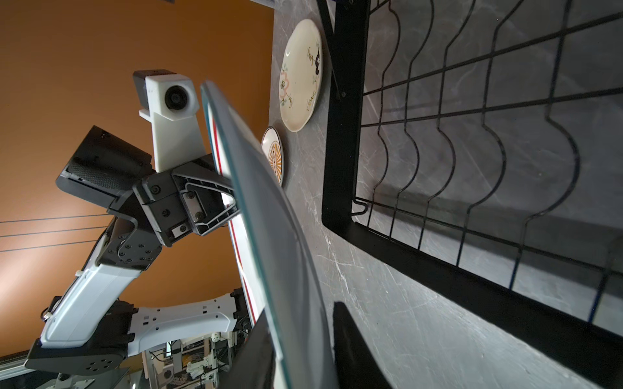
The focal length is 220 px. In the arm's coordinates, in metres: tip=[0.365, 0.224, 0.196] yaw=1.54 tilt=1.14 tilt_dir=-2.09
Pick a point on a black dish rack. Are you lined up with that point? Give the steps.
Black dish rack: at (559, 327)
Spot straight below the gripper: (501, 255)
Offset right in the picture ≈ 0.041 m
Offset up in the picture ≈ -0.023 m
Picture right, in the arm's axes = (cos(yaw), sin(yaw)) = (cos(1.54), sin(1.54)) = (0.031, 1.000)
Picture up, in the arm's axes = (-sin(yaw), cos(yaw)) = (-1.000, 0.031)
Move = offset right × picture right + offset up × picture up = 0.041 × (0.031, 1.000) + (-0.023) × (-1.000, 0.031) = (0.024, 0.040) m
Target = tip + move = (0.365, 0.224) + (0.024, 0.040) = (0.389, 0.264) m
Length of the move = √(0.024² + 0.040²) = 0.047 m
Lined up (within 0.02 m)? 0.047 ≥ 0.02, so no
